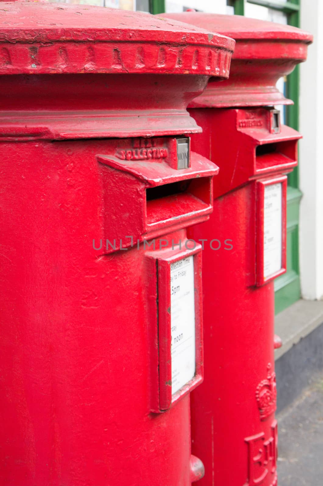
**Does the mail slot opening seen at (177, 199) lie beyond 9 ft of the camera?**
no

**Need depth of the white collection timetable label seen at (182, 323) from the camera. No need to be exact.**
5 ft

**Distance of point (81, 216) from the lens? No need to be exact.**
5 ft

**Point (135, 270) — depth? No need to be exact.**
5 ft

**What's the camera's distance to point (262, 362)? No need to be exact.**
8 ft

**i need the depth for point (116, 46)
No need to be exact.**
5 ft

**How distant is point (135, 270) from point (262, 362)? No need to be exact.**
3 ft

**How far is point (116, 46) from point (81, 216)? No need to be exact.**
1 ft

